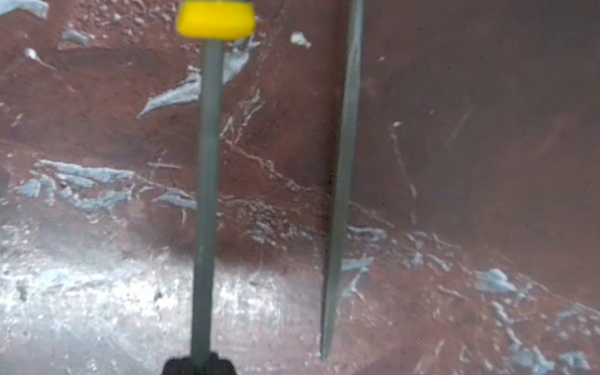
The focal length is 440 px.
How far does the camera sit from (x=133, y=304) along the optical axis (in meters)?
0.134

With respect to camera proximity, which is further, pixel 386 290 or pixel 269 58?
pixel 386 290

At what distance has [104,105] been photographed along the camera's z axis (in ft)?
0.383

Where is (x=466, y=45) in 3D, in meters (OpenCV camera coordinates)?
(0.043, -0.036, 0.129)

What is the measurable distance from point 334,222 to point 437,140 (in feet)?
0.117

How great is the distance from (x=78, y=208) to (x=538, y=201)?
13.1 centimetres

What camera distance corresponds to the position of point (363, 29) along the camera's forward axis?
12.3cm

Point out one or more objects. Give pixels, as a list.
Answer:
- held file (206, 149)

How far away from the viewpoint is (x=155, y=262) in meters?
0.132

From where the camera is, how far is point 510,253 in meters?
0.148

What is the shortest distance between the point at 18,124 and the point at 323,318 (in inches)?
4.15

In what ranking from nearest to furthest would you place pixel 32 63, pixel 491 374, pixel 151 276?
pixel 32 63, pixel 151 276, pixel 491 374

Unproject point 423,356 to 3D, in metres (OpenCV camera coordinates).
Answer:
(0.034, 0.046, 0.153)

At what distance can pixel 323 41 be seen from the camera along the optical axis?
0.123m

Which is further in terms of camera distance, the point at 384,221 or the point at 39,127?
the point at 384,221

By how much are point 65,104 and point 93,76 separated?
11 millimetres

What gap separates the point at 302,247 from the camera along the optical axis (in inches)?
5.42

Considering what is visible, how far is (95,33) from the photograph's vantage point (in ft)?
0.365
